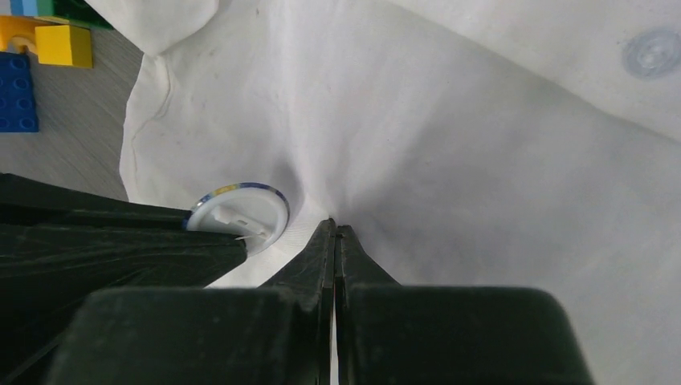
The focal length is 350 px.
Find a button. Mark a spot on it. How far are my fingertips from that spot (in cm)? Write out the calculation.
Where the fingertips would meet: at (335, 233), depth ~ 14.9 cm
Button: at (654, 48), depth ~ 8.7 cm
Ahead = object depth - fingertip depth = 8.7 - 14.9 = -6.2 cm
Right of the fingertips ~ 8.2 cm
Down from the fingertips ~ -5.4 cm
Distance = sqrt(ahead**2 + right**2 + down**2) = sqrt((-6.2)**2 + 8.2**2 + (-5.4)**2) = 11.6 cm
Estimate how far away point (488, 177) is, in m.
0.112
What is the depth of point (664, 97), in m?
0.088
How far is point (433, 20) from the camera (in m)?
0.112
